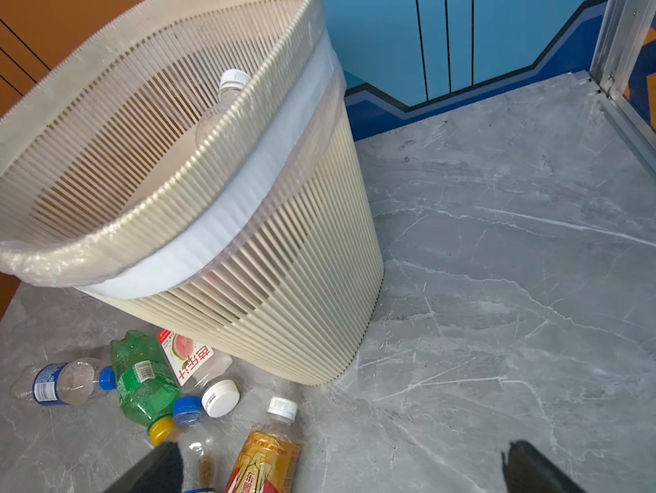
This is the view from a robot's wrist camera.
[request] Taking error as where the robot ended minus where it should be, in image x increasing rightward: if it should be at the orange-labelled bottle near <260, 484> but ended at the green bottle near <141, 382>, is the error positive or negative? Return JSON.
[reply] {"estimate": "negative"}
[request] Does the green bottle near <141, 382> lie within pixel columns 0 to width / 2? Return JSON.
[reply] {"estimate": "yes"}
[request] Is the claim 'the white watermelon-labelled bottle near <194, 361> is not on the right side of the photo' correct? Return JSON.
[reply] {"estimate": "yes"}
